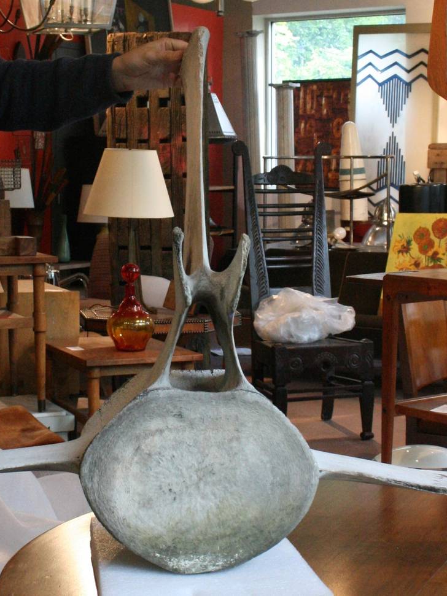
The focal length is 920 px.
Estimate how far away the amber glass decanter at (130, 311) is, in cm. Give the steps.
Endpoints: (138, 265), (115, 348)
Actual span: about 35.4 cm
Span in pixels = sqrt((138 - 115)^2 + (348 - 265)^2) = 86 px
Depth = focal length * actual span / span in pixels = 920 * 35.4 / 86 = 378.7 cm
